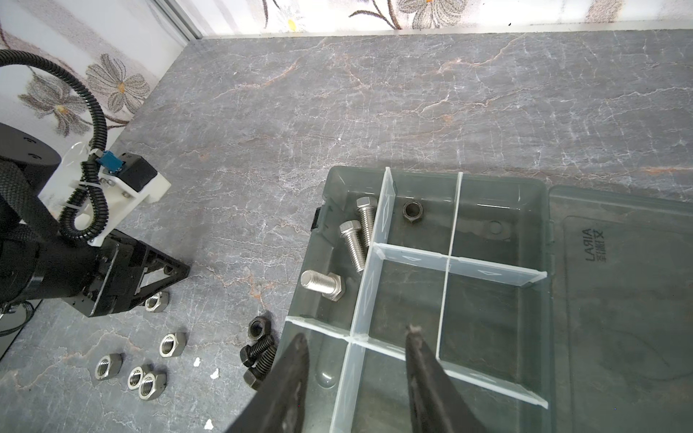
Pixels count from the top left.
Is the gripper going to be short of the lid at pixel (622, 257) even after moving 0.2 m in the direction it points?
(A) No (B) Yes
A
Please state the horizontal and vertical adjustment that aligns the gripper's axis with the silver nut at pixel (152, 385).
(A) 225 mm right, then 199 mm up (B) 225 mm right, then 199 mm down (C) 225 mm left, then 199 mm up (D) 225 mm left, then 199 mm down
D
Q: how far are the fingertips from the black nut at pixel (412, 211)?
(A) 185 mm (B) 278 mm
A
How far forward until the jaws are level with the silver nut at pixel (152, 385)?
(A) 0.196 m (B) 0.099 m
B
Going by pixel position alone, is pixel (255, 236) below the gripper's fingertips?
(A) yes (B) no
B
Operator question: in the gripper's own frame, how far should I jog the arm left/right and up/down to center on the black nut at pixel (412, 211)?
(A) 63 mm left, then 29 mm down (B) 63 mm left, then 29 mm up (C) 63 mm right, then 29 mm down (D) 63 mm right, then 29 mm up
C
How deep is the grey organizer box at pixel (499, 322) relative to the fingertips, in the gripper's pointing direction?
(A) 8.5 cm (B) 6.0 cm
A
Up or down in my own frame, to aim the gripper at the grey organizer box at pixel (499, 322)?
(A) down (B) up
A
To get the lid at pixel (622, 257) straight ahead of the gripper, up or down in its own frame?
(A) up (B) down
B
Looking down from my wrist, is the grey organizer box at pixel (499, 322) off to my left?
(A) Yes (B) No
B
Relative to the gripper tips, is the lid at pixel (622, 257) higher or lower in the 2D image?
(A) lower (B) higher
B
